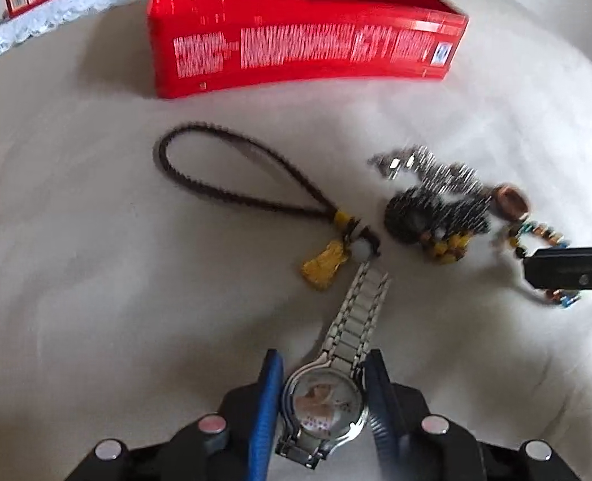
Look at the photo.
<question>What's the camera depth reading for point (384, 143) in centimetres?</question>
<answer>21.7 centimetres.</answer>
<question>Estimate how far from the lens point (364, 208) is. In centimetres, please.</question>
<answer>Approximately 18.7 centimetres.</answer>
<question>In terms of distance from the camera, does point (327, 477) exceed point (301, 178)? Return a boolean.</question>
<answer>False</answer>
<question>Depth-wise, point (553, 201) or point (182, 216): which comes first?</question>
<answer>Should be point (182, 216).</answer>
<question>From where this photo was taken, how far away is point (264, 19) in centimetres?</question>
<answer>It's roughly 19.5 centimetres from the lens.</answer>
